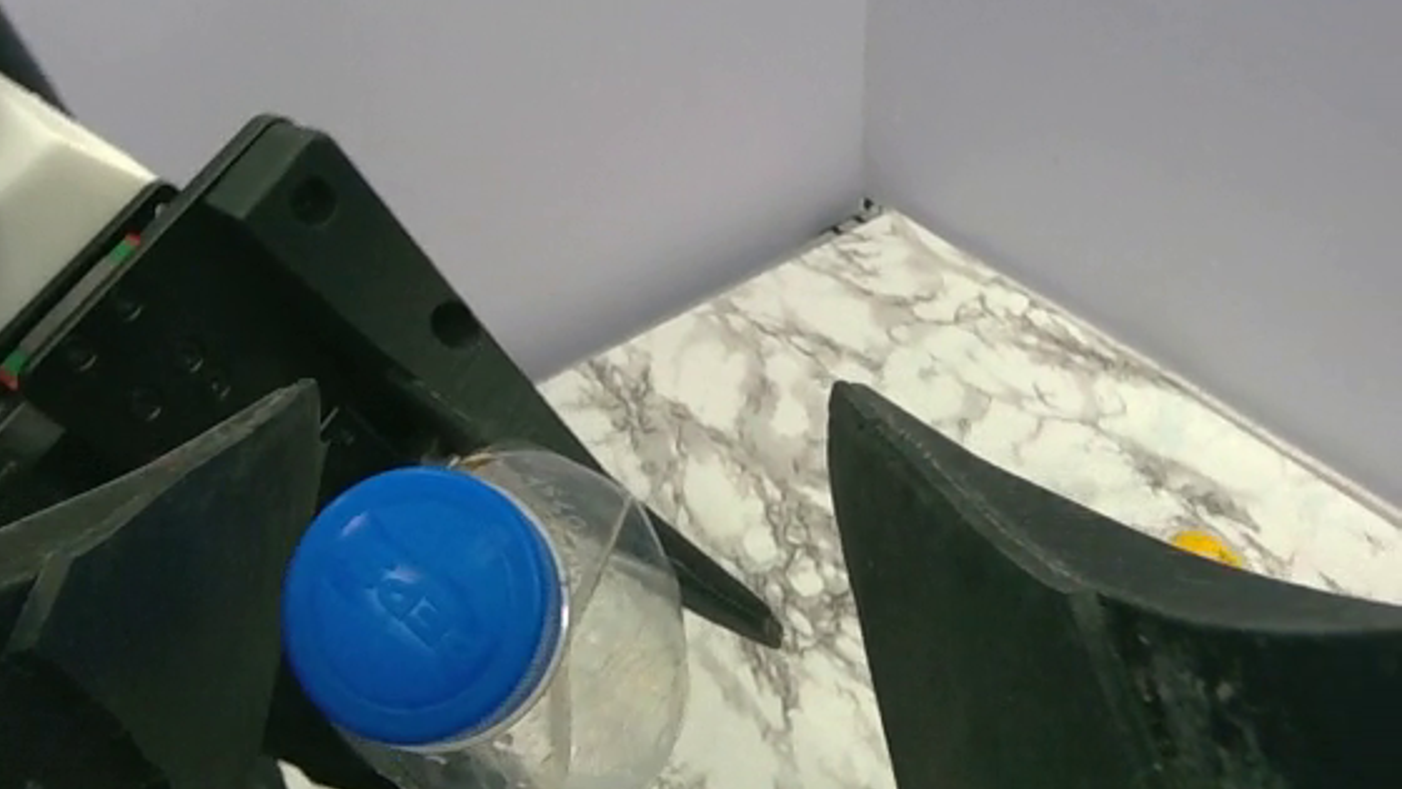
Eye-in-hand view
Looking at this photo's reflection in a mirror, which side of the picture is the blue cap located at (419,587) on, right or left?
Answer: Right.
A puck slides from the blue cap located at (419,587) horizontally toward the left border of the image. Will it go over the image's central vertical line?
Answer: No.
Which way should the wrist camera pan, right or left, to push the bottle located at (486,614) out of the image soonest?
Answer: Right.
